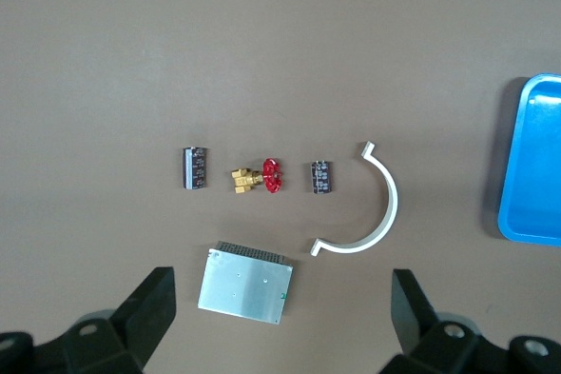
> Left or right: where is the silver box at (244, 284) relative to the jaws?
left
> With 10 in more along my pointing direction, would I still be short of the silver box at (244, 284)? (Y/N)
Y
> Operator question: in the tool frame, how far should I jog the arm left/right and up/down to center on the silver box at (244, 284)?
left: 3.3 in, then down: 7.0 in
